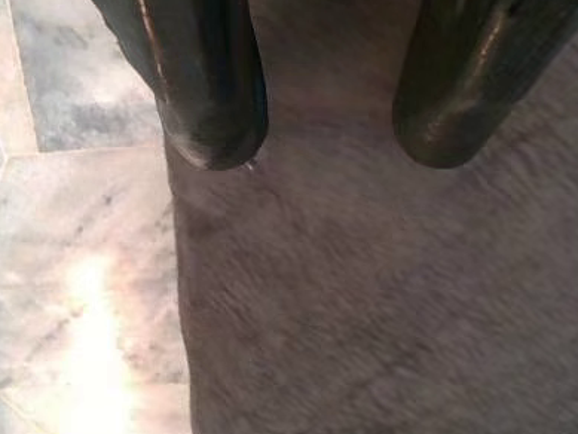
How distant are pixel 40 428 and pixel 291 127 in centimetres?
85.9

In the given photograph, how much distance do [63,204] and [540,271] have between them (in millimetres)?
716

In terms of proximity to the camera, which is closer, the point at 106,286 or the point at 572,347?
the point at 572,347

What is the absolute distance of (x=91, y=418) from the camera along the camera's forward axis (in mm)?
822

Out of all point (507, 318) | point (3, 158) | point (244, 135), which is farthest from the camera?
point (3, 158)

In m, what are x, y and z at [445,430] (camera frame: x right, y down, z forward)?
(0.029, 0.040, 0.111)

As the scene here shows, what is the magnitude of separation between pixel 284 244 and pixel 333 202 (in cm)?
1.3

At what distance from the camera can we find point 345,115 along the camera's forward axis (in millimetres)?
107

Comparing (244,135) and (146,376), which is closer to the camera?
(244,135)

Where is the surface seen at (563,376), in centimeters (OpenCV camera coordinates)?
(4.9, 2.8, 10.4)

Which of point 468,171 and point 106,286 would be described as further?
point 106,286

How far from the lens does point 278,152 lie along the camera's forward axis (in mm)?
110

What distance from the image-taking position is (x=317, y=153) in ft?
0.359

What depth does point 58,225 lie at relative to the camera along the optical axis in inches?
29.51

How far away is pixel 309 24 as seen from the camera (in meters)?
0.106

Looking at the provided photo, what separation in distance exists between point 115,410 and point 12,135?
0.380m

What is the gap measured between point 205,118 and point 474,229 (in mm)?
55

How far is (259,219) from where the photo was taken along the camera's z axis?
11.4cm

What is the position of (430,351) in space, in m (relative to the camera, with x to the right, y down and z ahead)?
(0.026, 0.025, 0.110)

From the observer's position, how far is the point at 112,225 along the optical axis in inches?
29.08

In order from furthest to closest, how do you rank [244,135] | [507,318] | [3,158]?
[3,158] > [507,318] > [244,135]

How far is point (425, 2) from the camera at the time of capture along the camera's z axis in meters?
0.081

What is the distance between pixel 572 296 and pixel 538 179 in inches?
0.86
